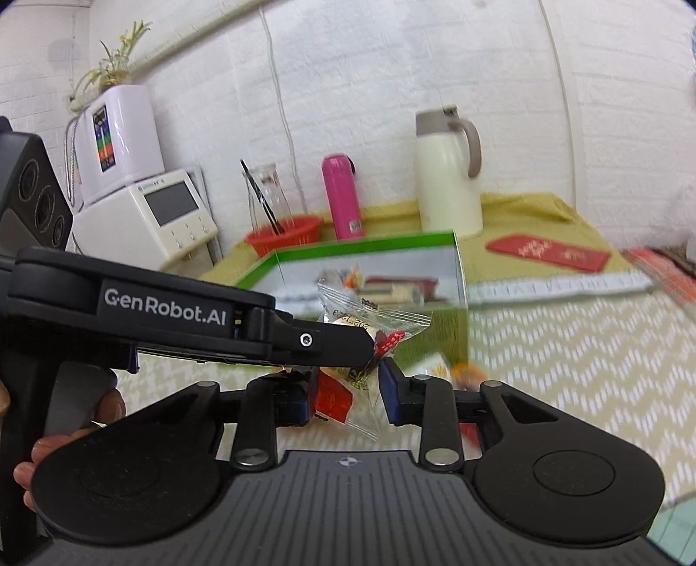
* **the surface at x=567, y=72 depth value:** 48.8cm
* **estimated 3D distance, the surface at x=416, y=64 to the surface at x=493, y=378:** 66.2cm
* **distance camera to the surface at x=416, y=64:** 59.2cm
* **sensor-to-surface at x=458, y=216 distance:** 60.1cm
